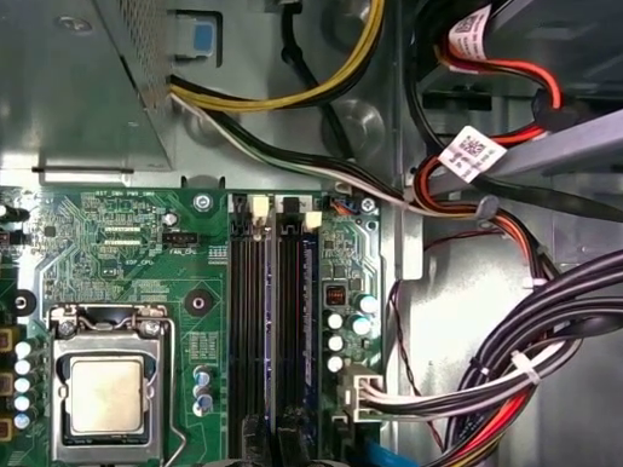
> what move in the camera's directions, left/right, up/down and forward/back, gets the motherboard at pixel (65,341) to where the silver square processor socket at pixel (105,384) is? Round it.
2cm right / 2cm down / 0cm back
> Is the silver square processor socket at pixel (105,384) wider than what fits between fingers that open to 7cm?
No
